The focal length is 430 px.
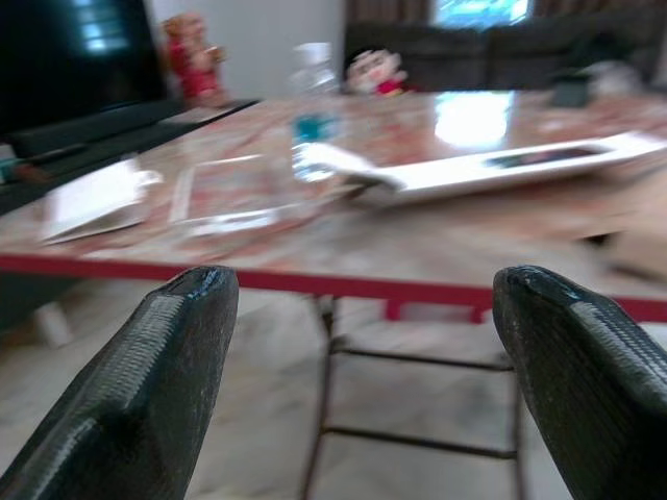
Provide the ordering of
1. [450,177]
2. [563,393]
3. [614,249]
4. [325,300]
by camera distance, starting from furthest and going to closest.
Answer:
[325,300] → [450,177] → [614,249] → [563,393]

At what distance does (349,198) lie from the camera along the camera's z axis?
1.315ft

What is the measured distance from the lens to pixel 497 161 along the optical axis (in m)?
0.39

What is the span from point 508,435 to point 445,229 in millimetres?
796

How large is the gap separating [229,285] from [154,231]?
295mm

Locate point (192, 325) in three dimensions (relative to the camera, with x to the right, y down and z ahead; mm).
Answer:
(-24, 14, 71)

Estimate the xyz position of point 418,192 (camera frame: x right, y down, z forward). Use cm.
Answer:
(6.9, -4.4, 34.6)

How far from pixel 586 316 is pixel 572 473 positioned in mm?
27

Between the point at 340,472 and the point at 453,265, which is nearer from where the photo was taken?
the point at 453,265

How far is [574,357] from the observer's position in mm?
67

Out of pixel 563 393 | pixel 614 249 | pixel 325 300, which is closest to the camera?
pixel 563 393

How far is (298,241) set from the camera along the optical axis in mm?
330

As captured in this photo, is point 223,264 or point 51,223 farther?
point 51,223

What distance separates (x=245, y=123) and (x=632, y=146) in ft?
1.97

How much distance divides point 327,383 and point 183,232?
555 mm

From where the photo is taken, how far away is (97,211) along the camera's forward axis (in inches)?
15.11

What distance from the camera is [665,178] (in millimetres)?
366

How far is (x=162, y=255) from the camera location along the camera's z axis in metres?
0.32

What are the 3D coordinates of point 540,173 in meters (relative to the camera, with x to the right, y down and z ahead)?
(0.183, -0.064, 0.372)

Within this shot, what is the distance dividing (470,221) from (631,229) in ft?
0.36

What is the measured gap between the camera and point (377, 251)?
307 mm

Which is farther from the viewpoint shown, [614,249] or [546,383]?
[614,249]

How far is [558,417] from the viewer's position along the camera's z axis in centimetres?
7.3
